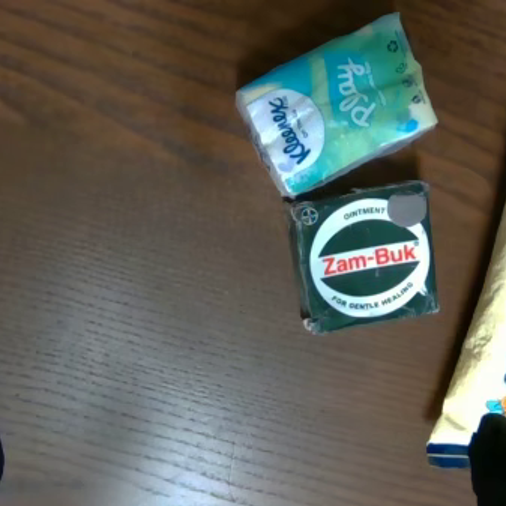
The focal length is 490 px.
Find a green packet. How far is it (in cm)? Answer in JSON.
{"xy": [337, 110], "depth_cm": 20.3}
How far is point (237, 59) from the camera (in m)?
0.229
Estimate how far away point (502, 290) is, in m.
0.223
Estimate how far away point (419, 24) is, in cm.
22.9
